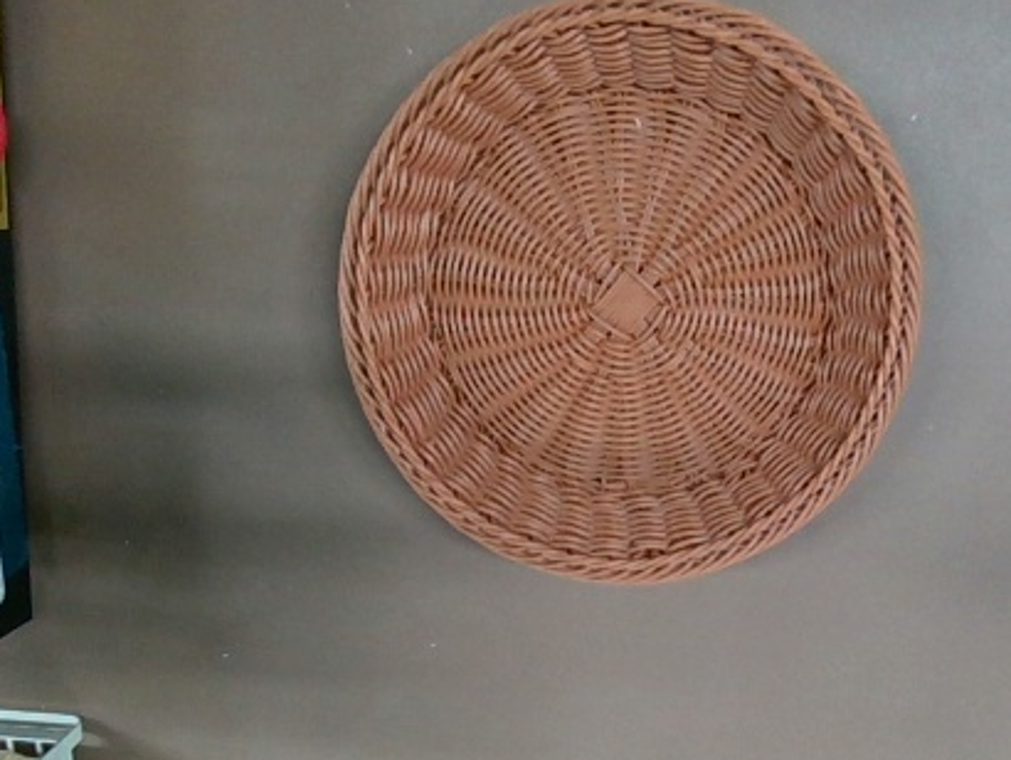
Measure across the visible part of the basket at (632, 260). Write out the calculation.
Physical span ~ 28.9 cm
Edge pixels: (341, 286), (918, 286)
Span in pixels = 918 - 341 = 577 px
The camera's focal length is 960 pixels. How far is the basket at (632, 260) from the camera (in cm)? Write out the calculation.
Distance = focal length * physical span / span in pixels = 960 * 28.9 / 577 = 48.1 cm
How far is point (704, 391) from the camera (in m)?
0.534
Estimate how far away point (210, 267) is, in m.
0.536
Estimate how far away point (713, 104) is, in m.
0.486
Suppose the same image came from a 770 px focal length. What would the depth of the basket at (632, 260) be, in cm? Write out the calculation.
Distance = focal length * physical span / span in pixels = 770 * 28.9 / 577 = 38.6 cm
